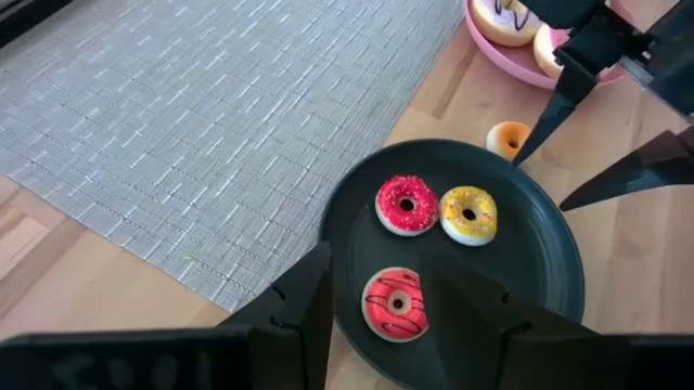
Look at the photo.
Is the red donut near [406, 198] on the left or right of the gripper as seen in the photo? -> right
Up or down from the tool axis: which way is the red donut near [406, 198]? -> To aim directly at the red donut near [406, 198], the end effector must shift, in its own frame, down.
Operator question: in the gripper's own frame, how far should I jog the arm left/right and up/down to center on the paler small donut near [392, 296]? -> The gripper should go 0.020 meters to the right and 0.100 meters down.
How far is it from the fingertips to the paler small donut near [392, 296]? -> Estimated at 0.159 meters.
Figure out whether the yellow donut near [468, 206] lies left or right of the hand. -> Should be right.
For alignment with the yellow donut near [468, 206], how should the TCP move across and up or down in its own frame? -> To line the gripper up with the yellow donut near [468, 206] in its own frame, it should move 0.090 meters to the right and 0.052 meters down.
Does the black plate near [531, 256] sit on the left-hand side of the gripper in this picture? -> no
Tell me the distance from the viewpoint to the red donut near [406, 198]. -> 0.302 meters from the camera.
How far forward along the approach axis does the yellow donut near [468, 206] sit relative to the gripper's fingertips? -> The yellow donut near [468, 206]: 0.181 meters.
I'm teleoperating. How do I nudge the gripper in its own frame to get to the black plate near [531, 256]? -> The hand-frame displacement from the fingertips to the black plate near [531, 256] is 0.142 meters to the right, 0.090 meters down and 0.163 meters forward.
